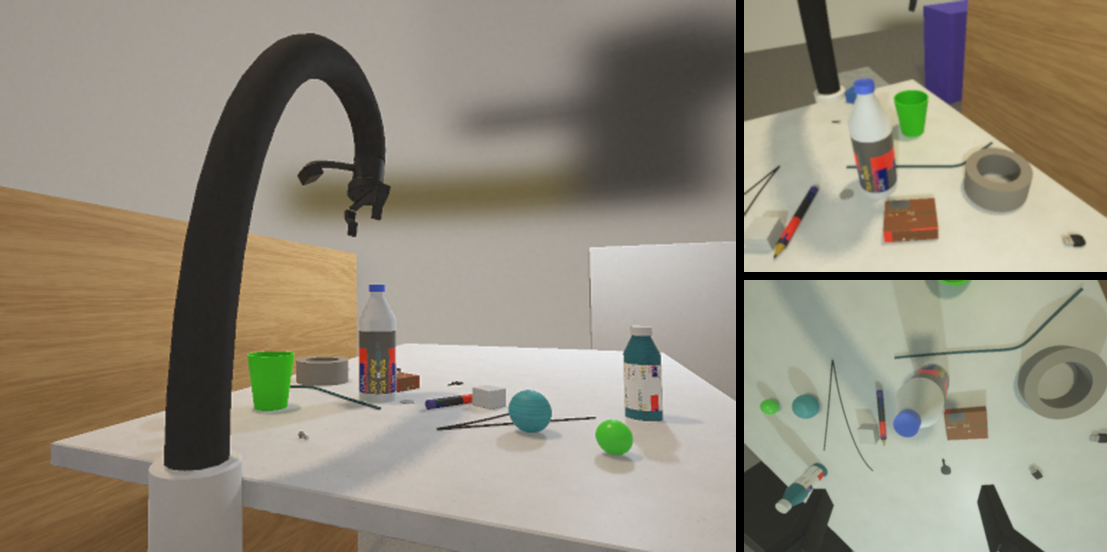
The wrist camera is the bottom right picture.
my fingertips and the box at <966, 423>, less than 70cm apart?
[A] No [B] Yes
[B]
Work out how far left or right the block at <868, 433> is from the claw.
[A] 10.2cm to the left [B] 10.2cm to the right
[A]
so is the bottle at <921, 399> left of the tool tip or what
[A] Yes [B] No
[B]
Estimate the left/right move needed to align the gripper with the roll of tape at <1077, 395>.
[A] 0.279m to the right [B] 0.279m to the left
[A]
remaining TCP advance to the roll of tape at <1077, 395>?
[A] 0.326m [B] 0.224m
[B]
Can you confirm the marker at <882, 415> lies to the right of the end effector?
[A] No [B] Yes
[A]
